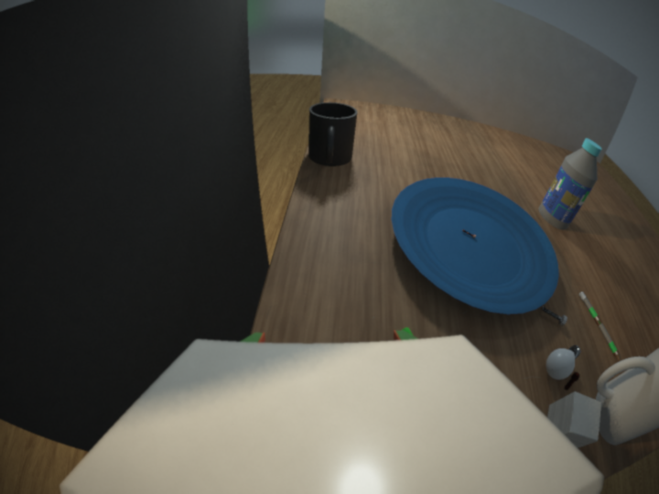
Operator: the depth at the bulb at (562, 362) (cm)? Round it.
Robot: Around 20 cm.
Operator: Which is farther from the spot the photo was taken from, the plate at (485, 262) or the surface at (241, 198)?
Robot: Probably the surface at (241, 198).
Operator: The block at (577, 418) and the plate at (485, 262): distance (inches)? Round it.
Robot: Somewhere around 8 in.
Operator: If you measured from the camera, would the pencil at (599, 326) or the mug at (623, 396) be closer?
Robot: The mug is closest.
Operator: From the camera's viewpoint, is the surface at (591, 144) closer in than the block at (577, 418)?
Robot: No.
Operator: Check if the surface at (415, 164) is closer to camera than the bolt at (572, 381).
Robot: No.
